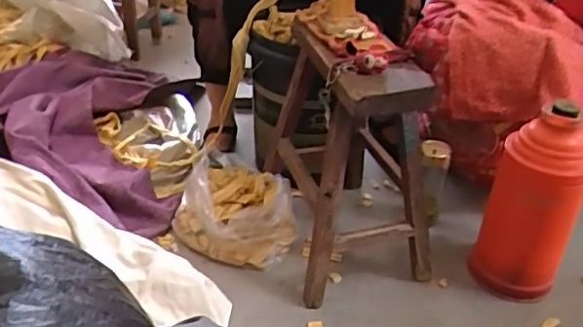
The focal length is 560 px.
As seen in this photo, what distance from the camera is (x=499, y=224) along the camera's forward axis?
107.1cm

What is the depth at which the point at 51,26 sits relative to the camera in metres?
1.716

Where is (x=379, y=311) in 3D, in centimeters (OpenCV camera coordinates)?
(16.6, 27.9, 105.6)

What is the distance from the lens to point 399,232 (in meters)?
1.056

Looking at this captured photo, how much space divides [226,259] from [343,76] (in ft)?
1.505

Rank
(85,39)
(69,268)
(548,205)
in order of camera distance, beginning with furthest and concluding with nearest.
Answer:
(85,39) > (548,205) > (69,268)

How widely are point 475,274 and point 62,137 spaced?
1.046m

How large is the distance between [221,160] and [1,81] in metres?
0.702

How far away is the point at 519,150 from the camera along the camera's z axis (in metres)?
0.997

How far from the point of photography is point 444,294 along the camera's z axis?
1.102 m

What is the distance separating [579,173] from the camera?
96.0 centimetres

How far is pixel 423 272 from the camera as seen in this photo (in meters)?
1.111

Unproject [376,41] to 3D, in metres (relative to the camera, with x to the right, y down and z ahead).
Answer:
(0.153, -0.220, 1.010)

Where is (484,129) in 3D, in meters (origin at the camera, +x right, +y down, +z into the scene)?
(0.442, -0.077, 1.292)

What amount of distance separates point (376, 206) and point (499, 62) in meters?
0.430

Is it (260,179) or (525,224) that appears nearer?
(525,224)

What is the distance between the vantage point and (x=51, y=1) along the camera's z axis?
6.253 ft

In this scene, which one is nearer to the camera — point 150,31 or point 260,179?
point 260,179

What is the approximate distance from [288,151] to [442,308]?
432 millimetres

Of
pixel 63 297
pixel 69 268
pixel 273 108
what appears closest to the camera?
pixel 63 297

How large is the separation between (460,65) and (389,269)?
0.462m

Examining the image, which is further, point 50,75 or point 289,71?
point 50,75

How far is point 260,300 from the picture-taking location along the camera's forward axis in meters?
1.081
